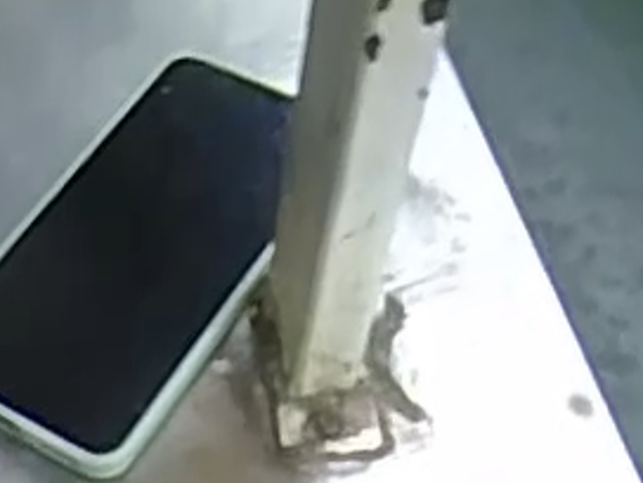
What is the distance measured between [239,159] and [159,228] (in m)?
0.038

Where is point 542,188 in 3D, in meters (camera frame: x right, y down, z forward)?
(0.078, -0.019, 0.539)

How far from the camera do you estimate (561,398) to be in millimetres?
460

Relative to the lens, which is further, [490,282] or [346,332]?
[490,282]

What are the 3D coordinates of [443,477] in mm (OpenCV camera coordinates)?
(35, 69, 439)

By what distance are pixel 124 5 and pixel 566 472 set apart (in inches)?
9.87

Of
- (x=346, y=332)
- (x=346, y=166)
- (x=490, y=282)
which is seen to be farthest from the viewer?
(x=490, y=282)

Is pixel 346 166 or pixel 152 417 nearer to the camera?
pixel 346 166

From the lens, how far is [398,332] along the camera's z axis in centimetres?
47.0

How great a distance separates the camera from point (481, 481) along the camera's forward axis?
0.439 meters

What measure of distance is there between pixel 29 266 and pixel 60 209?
0.024 m

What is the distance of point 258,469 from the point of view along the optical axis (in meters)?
0.432

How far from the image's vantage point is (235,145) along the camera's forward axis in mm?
496

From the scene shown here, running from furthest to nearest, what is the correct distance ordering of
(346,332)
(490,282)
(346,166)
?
(490,282) → (346,332) → (346,166)

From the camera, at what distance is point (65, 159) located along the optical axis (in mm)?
482

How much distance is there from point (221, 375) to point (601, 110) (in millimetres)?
193

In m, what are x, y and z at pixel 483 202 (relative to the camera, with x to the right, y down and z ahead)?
(0.053, -0.013, 0.501)

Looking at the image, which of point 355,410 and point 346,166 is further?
point 355,410

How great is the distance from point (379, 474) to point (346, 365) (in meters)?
0.033

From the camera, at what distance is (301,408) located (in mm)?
442

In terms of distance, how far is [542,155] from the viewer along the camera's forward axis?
1.793 feet

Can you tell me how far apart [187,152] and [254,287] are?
0.201ft

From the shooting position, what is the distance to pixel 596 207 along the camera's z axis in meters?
0.535
